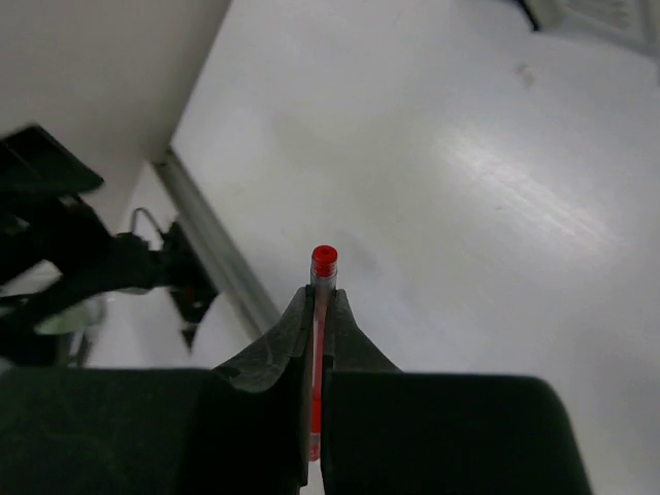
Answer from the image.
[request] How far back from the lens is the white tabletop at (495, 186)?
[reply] 36.7cm.
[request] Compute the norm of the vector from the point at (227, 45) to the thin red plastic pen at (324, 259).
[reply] 68.0cm.
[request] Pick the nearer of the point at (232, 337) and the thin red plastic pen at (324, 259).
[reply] The thin red plastic pen at (324, 259).
